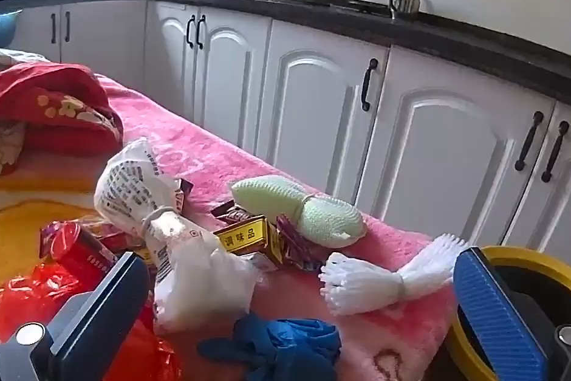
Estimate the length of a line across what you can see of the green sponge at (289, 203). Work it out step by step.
Actual size ≈ 12.4 cm
Opposite edges: (239, 181), (362, 236)
Size in pixels = √((362 - 239)² + (236 - 181)²) = 135 px
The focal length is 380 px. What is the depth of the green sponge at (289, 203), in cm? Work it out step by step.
Depth = focal length × actual size / size in pixels = 380 × 12.4 / 135 = 34.9 cm
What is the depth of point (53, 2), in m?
1.208
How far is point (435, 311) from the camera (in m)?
0.287
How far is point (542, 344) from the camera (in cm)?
6.4
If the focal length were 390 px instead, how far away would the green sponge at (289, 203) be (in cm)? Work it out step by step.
Depth = focal length × actual size / size in pixels = 390 × 12.4 / 135 = 35.8 cm
